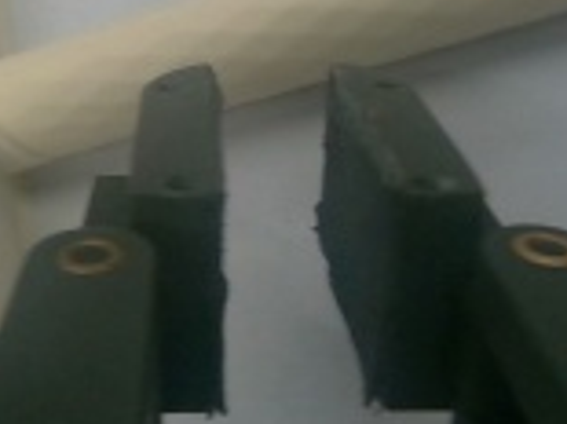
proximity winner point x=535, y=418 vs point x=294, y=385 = Point x=535, y=418.
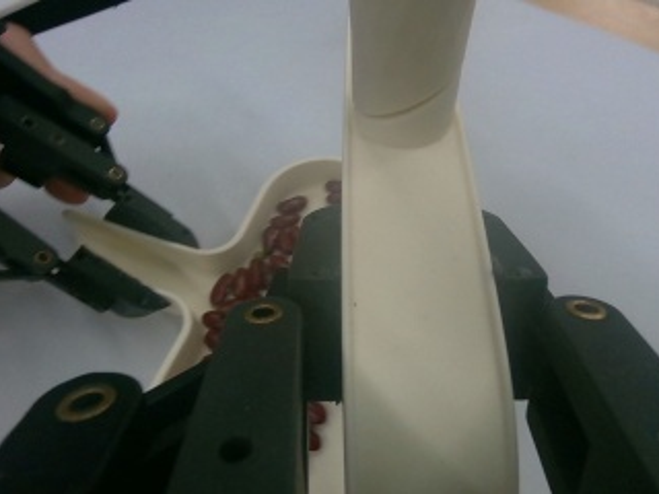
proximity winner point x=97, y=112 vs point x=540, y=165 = Point x=97, y=112.
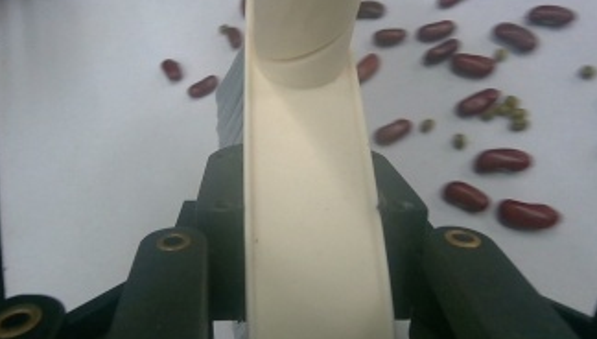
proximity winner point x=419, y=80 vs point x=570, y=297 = Point x=570, y=297.
